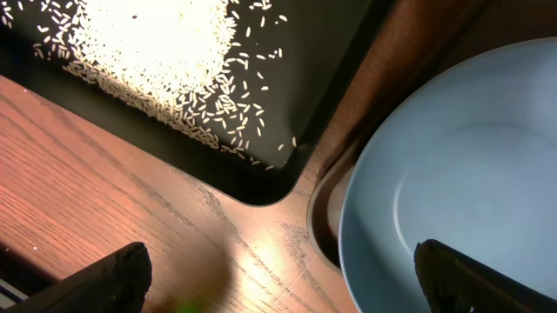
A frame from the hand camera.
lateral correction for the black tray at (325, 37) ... right
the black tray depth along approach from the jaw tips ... 13 cm
